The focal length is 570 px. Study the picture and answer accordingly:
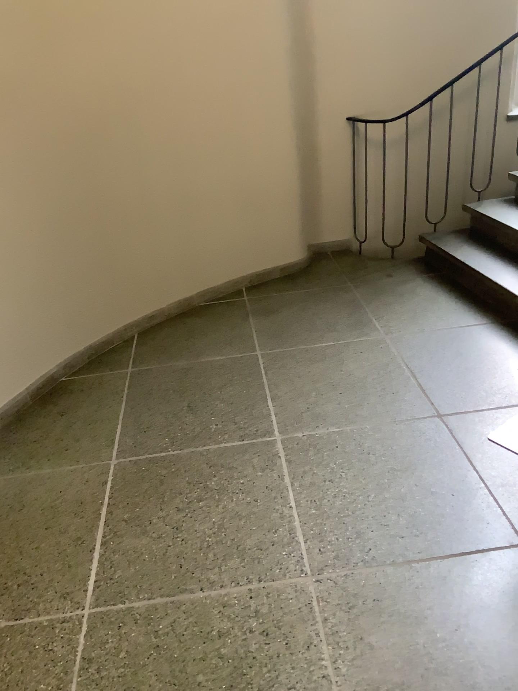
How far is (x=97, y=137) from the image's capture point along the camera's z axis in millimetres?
2855

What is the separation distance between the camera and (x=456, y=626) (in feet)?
5.10

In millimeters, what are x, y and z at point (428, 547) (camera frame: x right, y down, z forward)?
(535, 656, 1789)

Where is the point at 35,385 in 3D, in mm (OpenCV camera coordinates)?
(-1080, 233, 2775)

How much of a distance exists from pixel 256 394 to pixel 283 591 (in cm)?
108

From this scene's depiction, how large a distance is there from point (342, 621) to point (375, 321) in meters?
1.88

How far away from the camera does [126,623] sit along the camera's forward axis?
1.65 meters

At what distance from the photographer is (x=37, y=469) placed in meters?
2.31

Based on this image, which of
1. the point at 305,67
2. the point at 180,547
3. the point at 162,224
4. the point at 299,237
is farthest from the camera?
the point at 299,237

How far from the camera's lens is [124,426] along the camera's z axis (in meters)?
2.52

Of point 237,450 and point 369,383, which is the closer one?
point 237,450

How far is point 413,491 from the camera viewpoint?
6.60ft

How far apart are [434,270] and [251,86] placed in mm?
1641

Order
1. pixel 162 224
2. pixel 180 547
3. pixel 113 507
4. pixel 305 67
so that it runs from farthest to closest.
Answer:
pixel 305 67 → pixel 162 224 → pixel 113 507 → pixel 180 547

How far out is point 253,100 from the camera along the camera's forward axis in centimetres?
338

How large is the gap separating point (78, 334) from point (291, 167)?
1745 mm

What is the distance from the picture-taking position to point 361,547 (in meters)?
1.81

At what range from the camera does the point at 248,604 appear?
1.67 meters

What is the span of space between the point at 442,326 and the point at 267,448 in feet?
4.36

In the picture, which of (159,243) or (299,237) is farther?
(299,237)

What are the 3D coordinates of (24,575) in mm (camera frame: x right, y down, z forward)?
(-752, 762, 1843)

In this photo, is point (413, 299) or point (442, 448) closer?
point (442, 448)

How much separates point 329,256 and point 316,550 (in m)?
2.70
